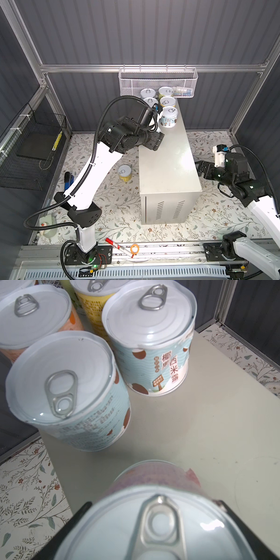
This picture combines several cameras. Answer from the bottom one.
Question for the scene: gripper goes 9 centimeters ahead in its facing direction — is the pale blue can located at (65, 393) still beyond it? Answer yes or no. No
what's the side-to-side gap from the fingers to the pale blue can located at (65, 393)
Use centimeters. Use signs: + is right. -5.6
